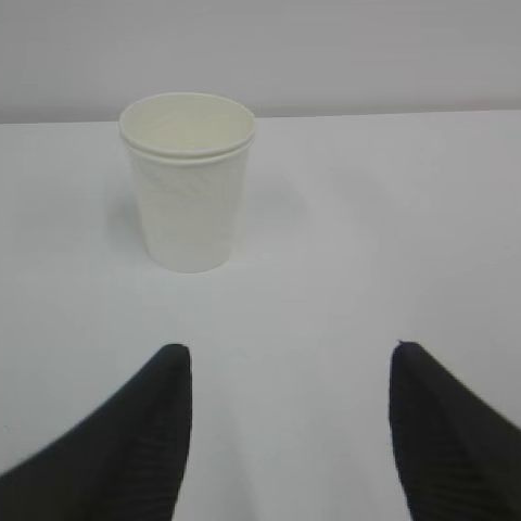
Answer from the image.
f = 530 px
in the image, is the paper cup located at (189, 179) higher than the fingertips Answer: Yes.
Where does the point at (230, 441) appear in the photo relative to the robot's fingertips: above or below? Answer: Below.
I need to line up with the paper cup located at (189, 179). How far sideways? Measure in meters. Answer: 0.049 meters left.
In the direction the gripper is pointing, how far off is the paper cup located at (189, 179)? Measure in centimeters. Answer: 15.9 centimeters.
